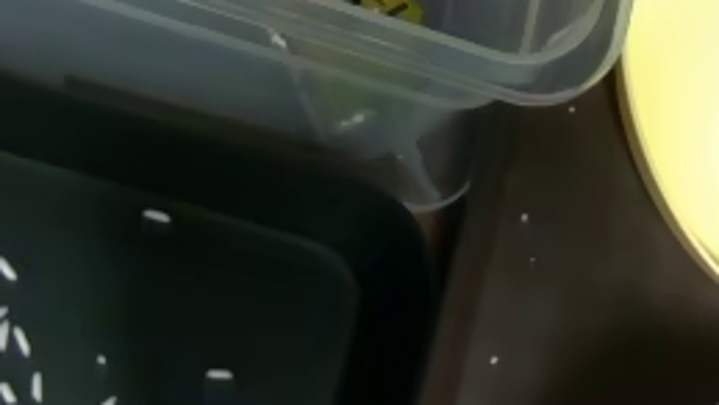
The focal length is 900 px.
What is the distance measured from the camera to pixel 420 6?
0.832 ft

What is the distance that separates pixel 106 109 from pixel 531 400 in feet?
0.45

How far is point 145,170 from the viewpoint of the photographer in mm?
231

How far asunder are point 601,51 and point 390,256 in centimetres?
9.0

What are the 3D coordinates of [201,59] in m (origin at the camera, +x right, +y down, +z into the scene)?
(-0.033, -0.030, 0.202)

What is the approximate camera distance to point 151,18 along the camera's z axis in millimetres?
176

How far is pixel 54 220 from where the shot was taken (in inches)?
9.23

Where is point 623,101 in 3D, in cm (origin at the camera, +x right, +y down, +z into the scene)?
(8.2, -3.1, 27.4)

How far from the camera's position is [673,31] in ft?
0.92

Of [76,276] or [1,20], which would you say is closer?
[1,20]

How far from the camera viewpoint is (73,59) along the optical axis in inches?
8.15

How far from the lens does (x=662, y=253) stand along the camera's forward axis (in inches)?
10.65

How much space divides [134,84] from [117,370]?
2.77 inches

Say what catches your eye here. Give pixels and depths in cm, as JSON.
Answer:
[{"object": "black tub", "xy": [226, 370], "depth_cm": 23.6}]

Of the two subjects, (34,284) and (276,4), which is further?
(34,284)

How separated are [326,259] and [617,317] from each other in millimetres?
90

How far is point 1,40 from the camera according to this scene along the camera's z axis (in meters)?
0.20

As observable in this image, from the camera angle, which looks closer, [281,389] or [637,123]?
[281,389]
